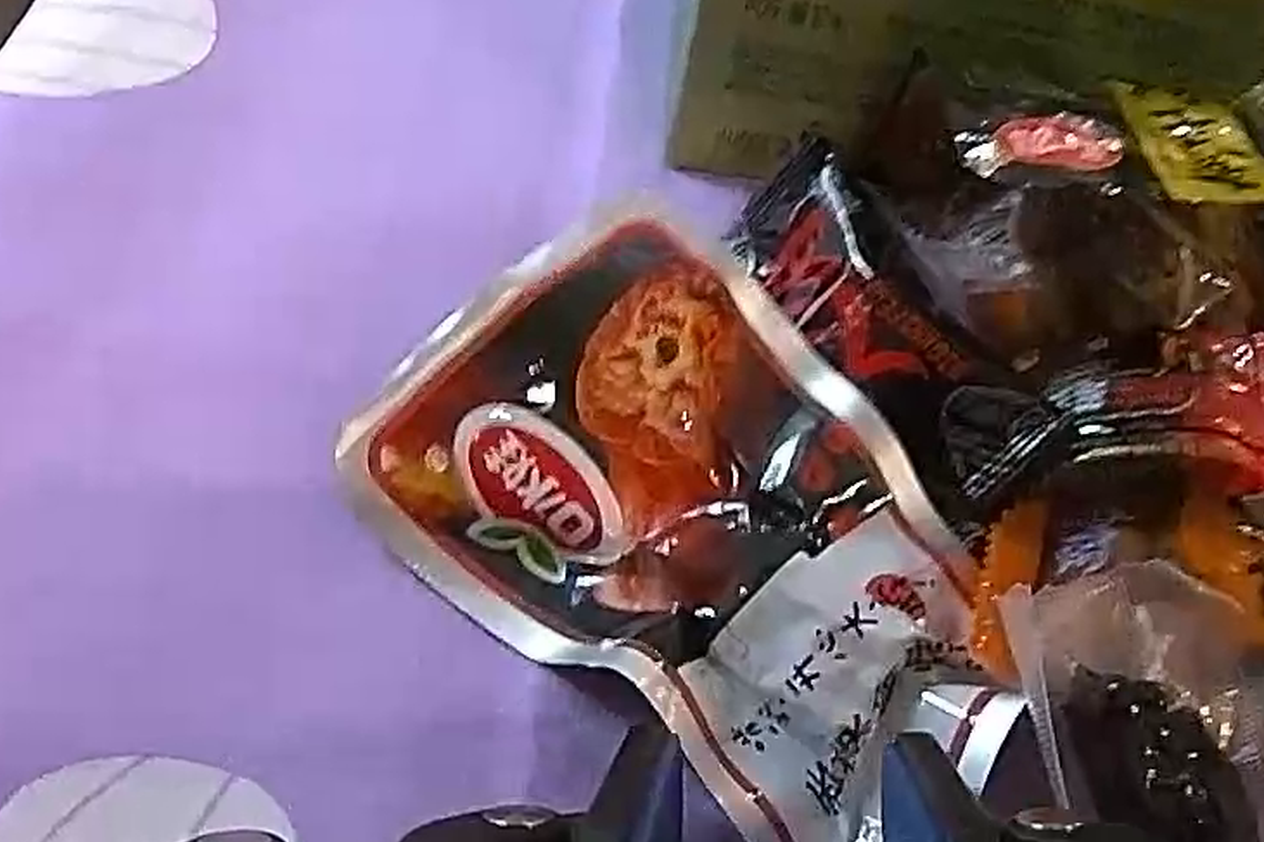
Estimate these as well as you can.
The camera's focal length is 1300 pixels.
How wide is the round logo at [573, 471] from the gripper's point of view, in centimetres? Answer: 1.5
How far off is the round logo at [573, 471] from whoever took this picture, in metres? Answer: 0.185
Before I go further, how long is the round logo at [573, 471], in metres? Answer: 0.027
